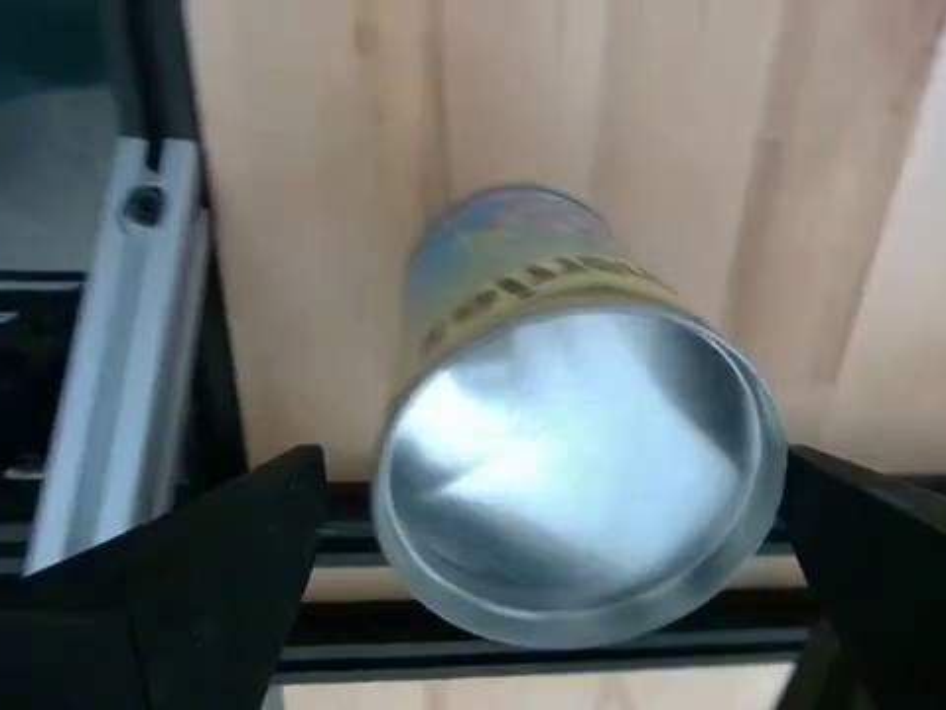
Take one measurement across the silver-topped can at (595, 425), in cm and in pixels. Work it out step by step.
Real size ≈ 6.6 cm
Endpoints: (397, 395), (784, 454)
Apparent size = √((784 - 397)² + (454 - 395)²) = 391 px
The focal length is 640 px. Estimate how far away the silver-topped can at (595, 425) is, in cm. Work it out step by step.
Distance = focal length × real size / apparent size = 640 × 6.6 / 391 = 10.8 cm
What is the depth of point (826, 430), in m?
0.220
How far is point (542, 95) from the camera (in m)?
0.165
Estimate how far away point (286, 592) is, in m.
0.092
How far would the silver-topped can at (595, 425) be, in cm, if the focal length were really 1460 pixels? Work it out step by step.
Distance = focal length × real size / apparent size = 1460 × 6.6 / 391 = 24.6 cm
